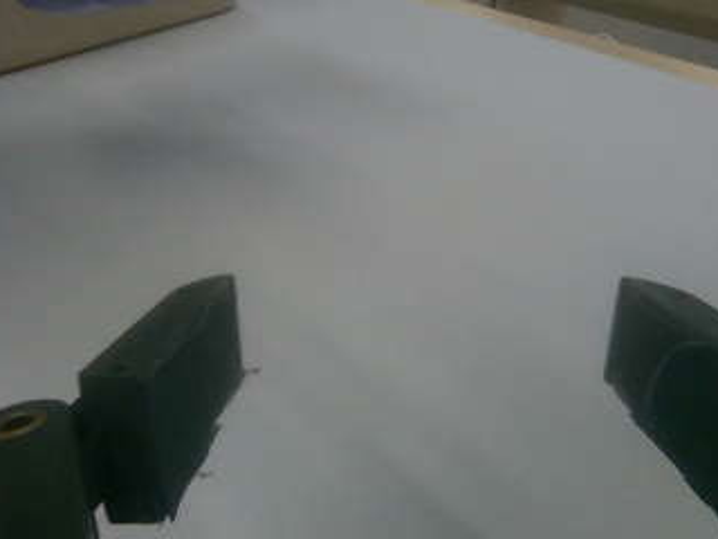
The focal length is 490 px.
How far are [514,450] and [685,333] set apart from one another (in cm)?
10.3

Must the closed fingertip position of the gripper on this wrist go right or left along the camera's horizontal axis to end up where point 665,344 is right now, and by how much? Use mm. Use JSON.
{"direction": "right", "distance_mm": 36}

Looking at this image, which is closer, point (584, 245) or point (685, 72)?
point (584, 245)

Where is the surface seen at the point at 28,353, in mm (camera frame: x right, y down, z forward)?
(-129, 33, 194)

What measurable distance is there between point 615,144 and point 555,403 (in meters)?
0.20

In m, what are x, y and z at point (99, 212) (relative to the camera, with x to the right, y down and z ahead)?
(-0.133, -0.029, 0.255)

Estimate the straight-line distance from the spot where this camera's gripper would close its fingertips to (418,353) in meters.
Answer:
0.08

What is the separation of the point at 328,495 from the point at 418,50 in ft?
1.18

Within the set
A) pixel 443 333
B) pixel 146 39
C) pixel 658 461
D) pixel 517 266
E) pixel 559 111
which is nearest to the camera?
pixel 658 461

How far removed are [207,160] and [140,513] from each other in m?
0.25

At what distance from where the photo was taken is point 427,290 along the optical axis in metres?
0.21

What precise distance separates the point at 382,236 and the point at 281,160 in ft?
0.29

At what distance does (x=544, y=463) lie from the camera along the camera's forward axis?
158mm

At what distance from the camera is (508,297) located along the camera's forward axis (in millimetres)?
210

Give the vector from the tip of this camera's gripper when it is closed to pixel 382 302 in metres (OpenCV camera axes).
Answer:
(-0.003, 0.007, 0.098)

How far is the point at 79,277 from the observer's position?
8.77 inches

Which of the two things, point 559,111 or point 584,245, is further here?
point 559,111

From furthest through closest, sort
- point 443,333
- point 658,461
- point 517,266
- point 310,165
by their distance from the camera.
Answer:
point 310,165
point 517,266
point 443,333
point 658,461

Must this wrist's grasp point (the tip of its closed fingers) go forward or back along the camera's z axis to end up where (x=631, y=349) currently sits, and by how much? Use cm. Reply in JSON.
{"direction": "back", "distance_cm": 2.7}

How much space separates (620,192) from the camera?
26.2 cm

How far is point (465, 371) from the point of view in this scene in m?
0.18

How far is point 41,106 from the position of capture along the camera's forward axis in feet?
1.10

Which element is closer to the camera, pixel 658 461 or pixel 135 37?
pixel 658 461

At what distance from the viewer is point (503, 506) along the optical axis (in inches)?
5.89

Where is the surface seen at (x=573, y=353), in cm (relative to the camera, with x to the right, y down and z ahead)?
(8.5, 3.3, 18.9)

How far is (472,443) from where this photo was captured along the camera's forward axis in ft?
0.54

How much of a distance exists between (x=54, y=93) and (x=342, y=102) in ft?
0.67
